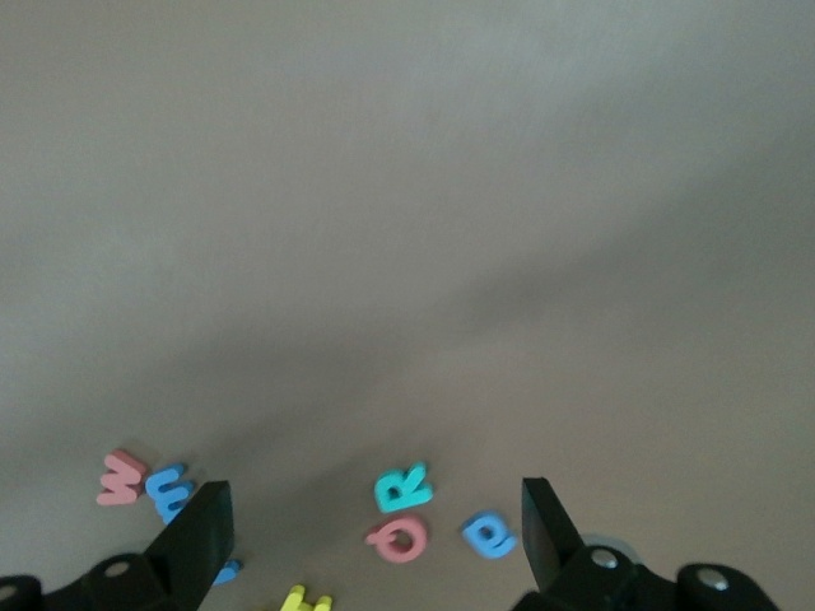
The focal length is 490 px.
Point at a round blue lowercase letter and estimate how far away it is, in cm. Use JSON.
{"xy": [489, 535], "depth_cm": 32.8}
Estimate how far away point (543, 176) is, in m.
0.285
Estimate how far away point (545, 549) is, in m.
0.121
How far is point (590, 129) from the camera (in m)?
0.280
